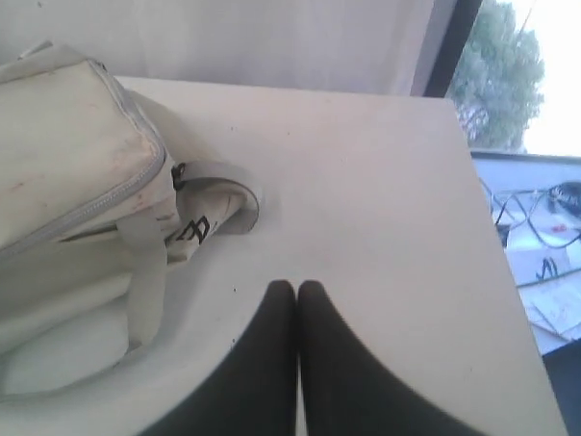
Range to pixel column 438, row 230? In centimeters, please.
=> 61.3 cm
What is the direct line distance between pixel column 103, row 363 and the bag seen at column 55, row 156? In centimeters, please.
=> 20.6 cm
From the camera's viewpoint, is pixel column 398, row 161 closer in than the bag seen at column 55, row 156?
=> no
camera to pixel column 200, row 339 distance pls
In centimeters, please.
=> 49.1 cm
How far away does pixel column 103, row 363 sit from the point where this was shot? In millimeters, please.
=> 468 mm
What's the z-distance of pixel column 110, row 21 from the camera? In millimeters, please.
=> 736 mm
